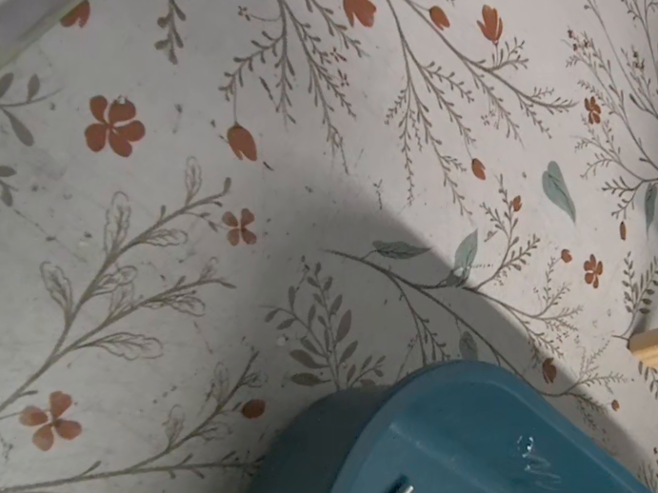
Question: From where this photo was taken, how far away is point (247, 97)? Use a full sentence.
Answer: The estimated depth of point (247, 97) from the camera is 22.2 centimeters.

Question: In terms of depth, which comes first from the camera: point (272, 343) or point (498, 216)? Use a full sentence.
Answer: Out of point (272, 343) and point (498, 216), closest to the camera is point (272, 343).

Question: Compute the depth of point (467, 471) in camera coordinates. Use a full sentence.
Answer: The distance from the camera to point (467, 471) is 25.0 centimeters.

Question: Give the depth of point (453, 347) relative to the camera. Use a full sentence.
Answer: Point (453, 347) lies at roughly 25.9 centimeters from the camera.

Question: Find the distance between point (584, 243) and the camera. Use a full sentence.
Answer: The z-distance from the camera to point (584, 243) is 31.4 centimeters.

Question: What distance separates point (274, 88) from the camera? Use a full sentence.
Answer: Point (274, 88) has a depth from the camera of 22.7 centimeters.

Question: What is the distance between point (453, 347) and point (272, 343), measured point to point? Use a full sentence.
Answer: The straight-line distance between point (453, 347) and point (272, 343) is 8.2 centimeters.

